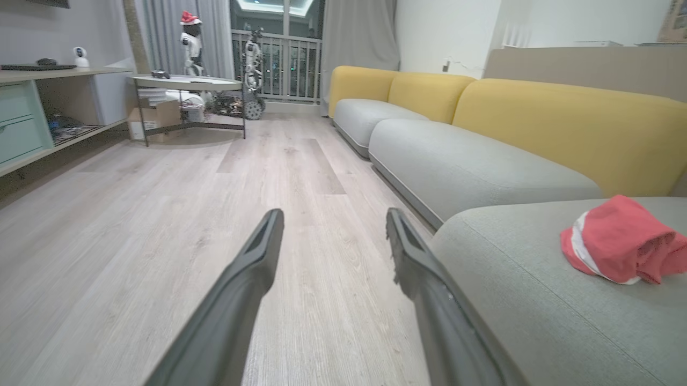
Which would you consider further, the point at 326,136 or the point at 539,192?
the point at 326,136

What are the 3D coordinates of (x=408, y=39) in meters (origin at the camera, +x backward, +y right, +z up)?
(-3.162, 0.819, 1.763)

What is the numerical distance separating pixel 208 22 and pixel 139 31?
108.0 centimetres

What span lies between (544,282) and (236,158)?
176.6 cm

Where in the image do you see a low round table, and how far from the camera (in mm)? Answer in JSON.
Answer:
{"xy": [183, 83], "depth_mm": 1789}

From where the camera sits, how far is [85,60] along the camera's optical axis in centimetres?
170.2

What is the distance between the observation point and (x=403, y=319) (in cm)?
73.2

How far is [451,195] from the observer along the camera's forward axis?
995 millimetres

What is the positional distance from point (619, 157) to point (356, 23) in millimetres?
3195

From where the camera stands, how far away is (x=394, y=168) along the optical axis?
147.4 cm

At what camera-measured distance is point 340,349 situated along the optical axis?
0.64m

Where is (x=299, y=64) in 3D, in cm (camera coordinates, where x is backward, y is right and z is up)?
(-365.7, -59.1, 168.1)

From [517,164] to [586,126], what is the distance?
1.261ft

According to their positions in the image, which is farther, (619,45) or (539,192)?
(619,45)

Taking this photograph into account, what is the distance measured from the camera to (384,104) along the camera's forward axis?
8.089ft

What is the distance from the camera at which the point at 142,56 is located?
7.234ft

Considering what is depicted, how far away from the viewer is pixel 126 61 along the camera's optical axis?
226.0cm

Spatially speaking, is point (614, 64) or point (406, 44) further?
point (406, 44)
